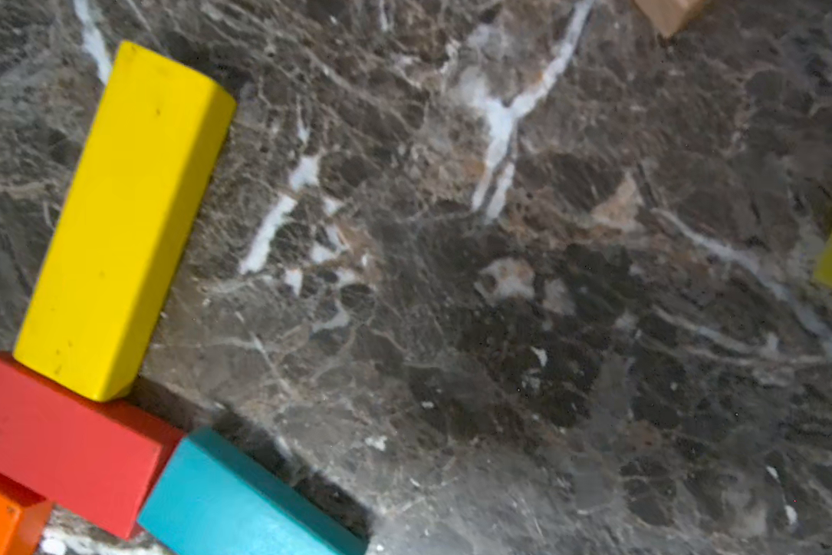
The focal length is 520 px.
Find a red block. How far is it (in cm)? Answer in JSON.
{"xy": [85, 452], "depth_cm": 14.9}
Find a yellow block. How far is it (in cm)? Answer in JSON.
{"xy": [162, 120], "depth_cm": 14.1}
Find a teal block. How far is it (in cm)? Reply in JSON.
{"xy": [223, 513], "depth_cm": 14.5}
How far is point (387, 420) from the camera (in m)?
0.15
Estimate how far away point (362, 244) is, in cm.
15.3
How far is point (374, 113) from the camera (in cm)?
15.1
